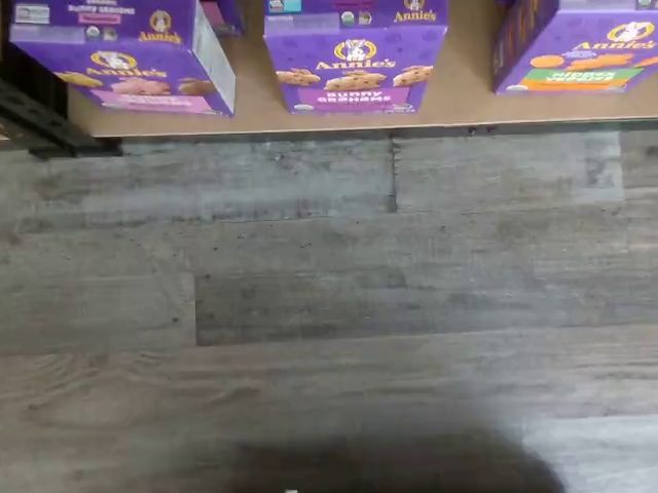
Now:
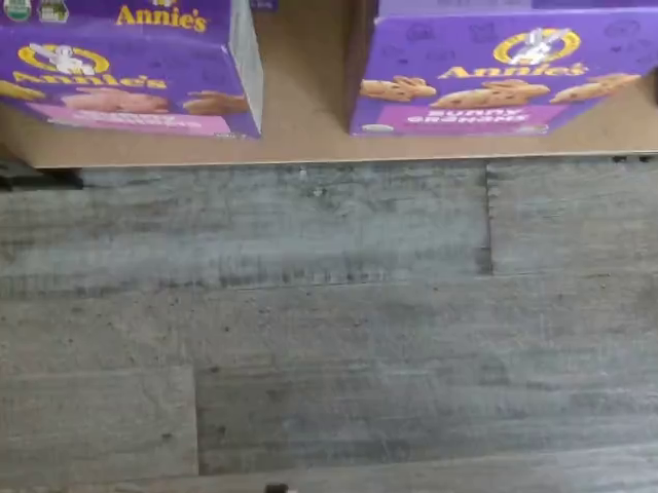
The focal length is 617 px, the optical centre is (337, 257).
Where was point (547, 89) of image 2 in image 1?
[384, 76]
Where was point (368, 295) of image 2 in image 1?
[311, 226]
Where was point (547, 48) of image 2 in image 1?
[361, 50]
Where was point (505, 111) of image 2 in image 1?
[372, 93]
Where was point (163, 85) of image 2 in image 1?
[165, 75]
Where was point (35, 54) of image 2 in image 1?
[99, 57]
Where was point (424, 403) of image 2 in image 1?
[348, 299]
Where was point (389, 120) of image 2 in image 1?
[307, 101]
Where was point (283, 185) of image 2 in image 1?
[254, 153]
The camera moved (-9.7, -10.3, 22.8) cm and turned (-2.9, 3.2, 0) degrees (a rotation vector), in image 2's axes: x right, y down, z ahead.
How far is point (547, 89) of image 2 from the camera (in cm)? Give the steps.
Match in image 1: (384, 76)
Lens distortion: small
Without the rotation = (384, 76) rotated by (2.9, -3.2, 0) degrees = (350, 42)
Shift in x = 350 - 547 = -197 px
Pixels from centre = 350 - 337 = 13 px
Depth = (focal length * move right - pixels from centre * move ahead) / shift = (617 * (-9.7) - 13 * 22.8) / (-197) = (-5984.9 - 296.4) / (-197) = -6281.3 / (-197) = 31.9 cm
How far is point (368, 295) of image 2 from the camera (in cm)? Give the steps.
Match in image 1: (311, 226)
Lens distortion: small
Without the rotation = (311, 226) rotated by (2.9, -3.2, 0) degrees = (276, 194)
Shift in y = 194 - 295 = -101 px
Pixels from centre = 194 - 257 = -63 px
Depth = (focal length * move down - pixels from centre * move ahead) / shift = (617 * (-10.3) - (-63) * 22.8) / (-101) = (-6355.1 - (-1436.4)) / (-101) = -4918.7 / (-101) = 48.7 cm
